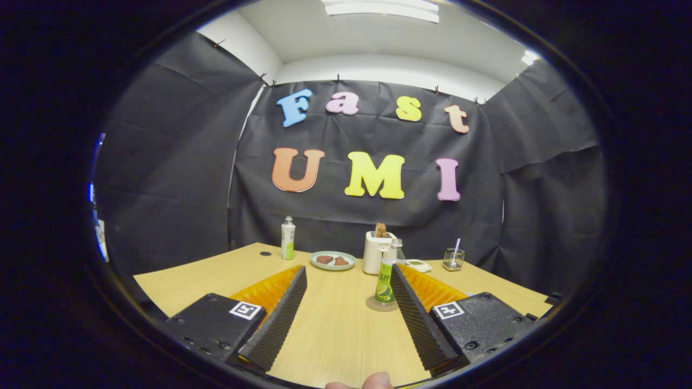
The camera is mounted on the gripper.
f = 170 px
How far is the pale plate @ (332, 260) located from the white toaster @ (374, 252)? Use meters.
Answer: My estimate is 0.224 m.
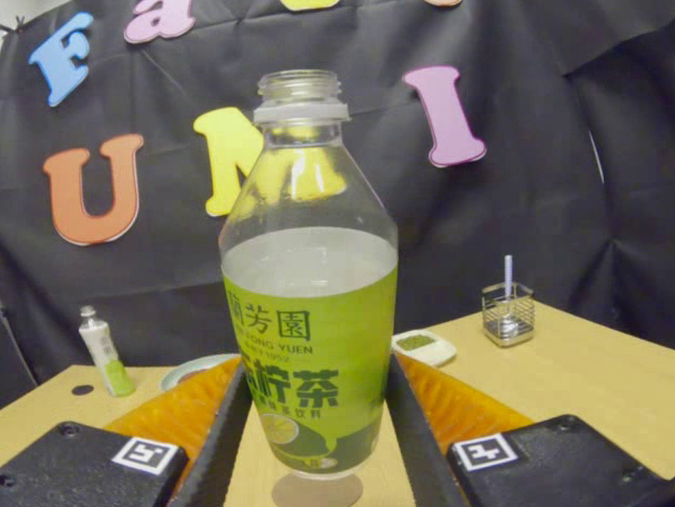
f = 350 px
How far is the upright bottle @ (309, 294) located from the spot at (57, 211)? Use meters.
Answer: My estimate is 0.951 m.
